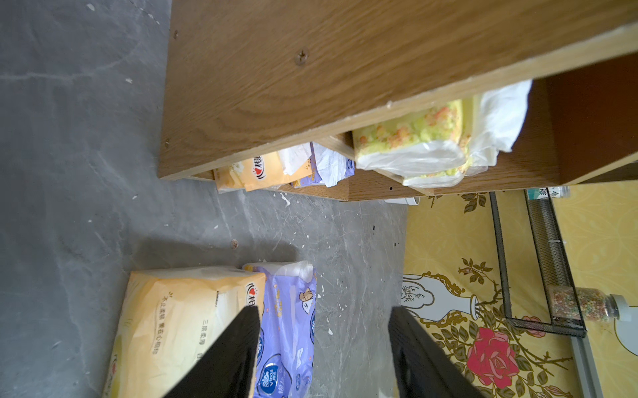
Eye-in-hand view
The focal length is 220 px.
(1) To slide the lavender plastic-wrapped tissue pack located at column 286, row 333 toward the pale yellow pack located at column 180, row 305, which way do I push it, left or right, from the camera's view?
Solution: left
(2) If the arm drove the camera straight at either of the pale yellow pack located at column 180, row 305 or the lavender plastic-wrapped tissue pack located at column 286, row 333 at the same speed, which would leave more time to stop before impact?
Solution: the lavender plastic-wrapped tissue pack
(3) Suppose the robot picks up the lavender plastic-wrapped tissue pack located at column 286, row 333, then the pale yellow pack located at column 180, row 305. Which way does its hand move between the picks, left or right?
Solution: left
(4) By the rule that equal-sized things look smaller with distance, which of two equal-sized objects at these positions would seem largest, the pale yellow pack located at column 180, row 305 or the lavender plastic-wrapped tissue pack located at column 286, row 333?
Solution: the pale yellow pack
